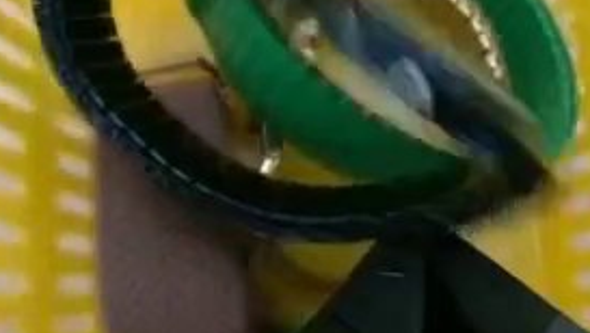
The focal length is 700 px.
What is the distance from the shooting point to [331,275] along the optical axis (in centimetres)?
10.5

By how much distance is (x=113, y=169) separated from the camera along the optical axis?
0.349ft

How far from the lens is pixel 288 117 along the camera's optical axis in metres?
0.10

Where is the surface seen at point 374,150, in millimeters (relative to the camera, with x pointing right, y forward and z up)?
(11, 96, 2)

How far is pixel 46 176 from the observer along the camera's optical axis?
0.11 meters

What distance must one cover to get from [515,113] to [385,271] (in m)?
0.03

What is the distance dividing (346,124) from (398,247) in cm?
1.8

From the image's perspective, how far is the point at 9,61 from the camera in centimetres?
10.2

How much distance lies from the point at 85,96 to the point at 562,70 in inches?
2.78

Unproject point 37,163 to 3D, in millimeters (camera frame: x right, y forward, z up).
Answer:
(-37, 106, 1)

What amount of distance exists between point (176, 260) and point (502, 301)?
0.160 feet

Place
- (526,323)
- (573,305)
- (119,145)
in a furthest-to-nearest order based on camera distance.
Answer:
(573,305) > (119,145) > (526,323)

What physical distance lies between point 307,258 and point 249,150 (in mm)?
19

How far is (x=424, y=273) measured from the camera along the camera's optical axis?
87mm

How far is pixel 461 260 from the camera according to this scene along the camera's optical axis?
8.9 centimetres

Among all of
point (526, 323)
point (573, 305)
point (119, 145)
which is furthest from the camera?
point (573, 305)

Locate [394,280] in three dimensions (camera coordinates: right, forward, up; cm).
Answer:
(1.2, 8.3, -1.3)

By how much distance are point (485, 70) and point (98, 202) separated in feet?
0.20

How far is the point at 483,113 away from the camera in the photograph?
3.76 inches

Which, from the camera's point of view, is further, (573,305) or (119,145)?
(573,305)

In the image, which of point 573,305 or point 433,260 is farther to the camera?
point 573,305

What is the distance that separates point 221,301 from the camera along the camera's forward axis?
4.11 inches
